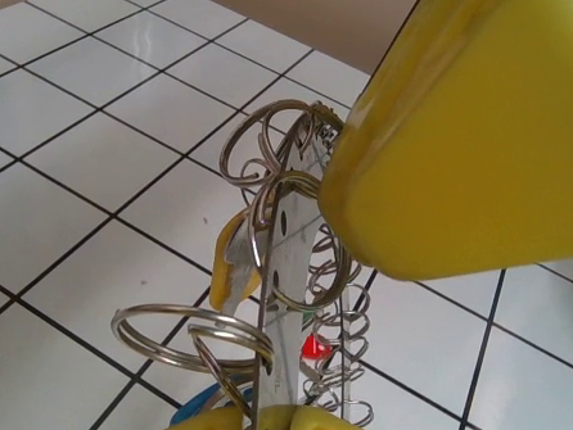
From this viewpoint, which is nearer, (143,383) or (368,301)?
(143,383)

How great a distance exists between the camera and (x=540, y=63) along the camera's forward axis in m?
0.051

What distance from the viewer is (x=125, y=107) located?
0.497 meters

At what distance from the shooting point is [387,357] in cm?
36.8

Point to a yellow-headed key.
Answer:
(229, 265)

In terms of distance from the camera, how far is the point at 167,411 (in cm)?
30.1

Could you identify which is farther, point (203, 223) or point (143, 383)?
point (203, 223)

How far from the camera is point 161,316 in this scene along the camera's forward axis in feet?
1.134

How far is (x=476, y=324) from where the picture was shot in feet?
1.351

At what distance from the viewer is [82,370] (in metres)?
0.305

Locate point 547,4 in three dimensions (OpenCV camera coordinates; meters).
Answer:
(0.024, -0.019, 0.049)

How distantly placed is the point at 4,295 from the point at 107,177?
0.447 ft

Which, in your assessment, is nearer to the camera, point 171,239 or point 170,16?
point 171,239

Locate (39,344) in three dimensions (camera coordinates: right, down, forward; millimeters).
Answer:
(-157, 82, 309)

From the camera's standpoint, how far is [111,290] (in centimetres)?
35.0

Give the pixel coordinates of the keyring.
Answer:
(255, 343)

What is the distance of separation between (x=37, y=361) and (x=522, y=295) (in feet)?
1.275

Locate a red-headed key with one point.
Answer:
(316, 349)

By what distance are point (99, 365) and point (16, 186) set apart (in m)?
0.174

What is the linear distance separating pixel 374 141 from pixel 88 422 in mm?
285
